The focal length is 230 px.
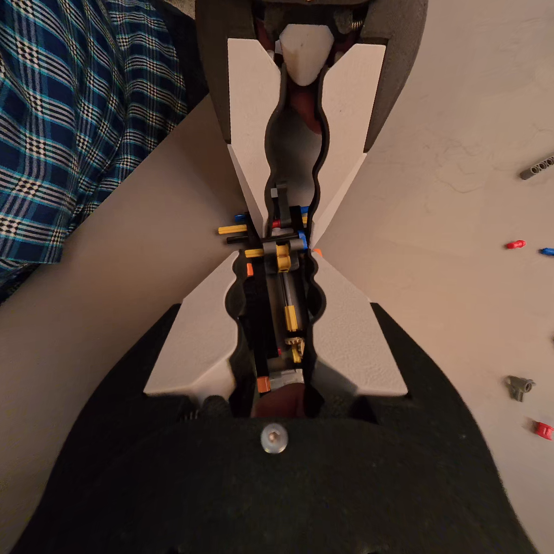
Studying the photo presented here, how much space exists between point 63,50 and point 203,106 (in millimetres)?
91

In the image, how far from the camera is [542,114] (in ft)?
0.665

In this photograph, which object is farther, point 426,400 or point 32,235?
point 32,235

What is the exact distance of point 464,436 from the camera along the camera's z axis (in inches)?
2.11

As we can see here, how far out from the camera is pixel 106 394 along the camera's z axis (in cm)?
6.1

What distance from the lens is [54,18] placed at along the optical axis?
0.112 meters

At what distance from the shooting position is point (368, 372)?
67 mm

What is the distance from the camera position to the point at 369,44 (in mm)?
99

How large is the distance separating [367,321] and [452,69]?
26.5 cm

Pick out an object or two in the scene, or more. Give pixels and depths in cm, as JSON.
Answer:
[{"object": "yellow shaft", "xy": [290, 317], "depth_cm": 15.3}]

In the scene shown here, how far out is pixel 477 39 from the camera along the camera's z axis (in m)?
0.213

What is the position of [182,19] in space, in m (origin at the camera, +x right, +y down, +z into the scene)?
(-0.087, -0.238, 0.215)

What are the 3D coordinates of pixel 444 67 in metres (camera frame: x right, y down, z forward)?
(0.149, -0.186, 0.207)

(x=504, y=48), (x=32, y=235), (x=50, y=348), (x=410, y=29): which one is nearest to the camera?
(x=410, y=29)

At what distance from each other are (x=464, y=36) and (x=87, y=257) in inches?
14.65

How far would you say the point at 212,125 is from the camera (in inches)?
7.37

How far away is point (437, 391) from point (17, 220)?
0.597 ft

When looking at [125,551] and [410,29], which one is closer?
[125,551]
